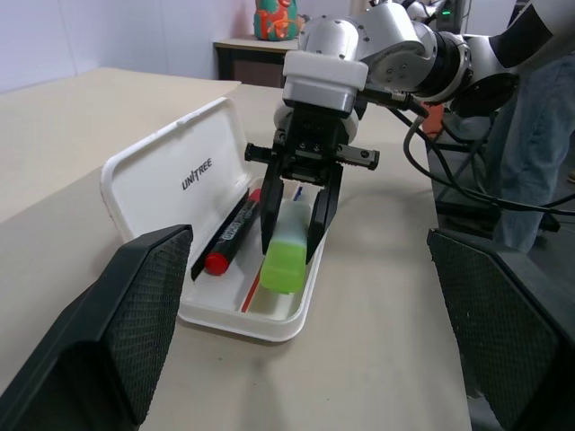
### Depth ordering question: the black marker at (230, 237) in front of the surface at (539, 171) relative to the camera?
Yes.

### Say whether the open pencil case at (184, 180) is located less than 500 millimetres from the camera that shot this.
Yes.

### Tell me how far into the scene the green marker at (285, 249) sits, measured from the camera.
About 229 millimetres.

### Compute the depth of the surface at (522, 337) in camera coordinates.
About 64 millimetres.

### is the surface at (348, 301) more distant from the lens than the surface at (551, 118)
No.

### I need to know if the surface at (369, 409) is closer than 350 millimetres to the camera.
Yes.

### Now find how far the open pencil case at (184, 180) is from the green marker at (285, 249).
About 83 millimetres.

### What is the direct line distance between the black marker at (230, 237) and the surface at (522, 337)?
About 206 millimetres.

